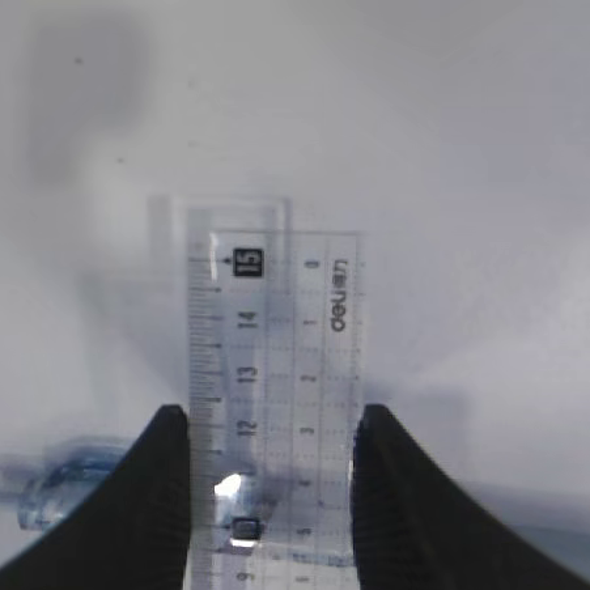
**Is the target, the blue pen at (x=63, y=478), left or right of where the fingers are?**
From the hand's current position, the blue pen at (x=63, y=478) is to the left.

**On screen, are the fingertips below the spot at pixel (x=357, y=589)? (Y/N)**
N.

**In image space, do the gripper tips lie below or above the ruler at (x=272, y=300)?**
In the shot, the gripper tips are below the ruler at (x=272, y=300).

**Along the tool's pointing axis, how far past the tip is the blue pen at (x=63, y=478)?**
Only counting the approach direction, the blue pen at (x=63, y=478) is forward of the fingertip plane by 1.5 centimetres.

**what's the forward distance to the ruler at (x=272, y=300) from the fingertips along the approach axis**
The fingertips would draw even with the ruler at (x=272, y=300) after a forward move of 2.0 centimetres.

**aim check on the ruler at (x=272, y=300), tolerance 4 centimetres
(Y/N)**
Y

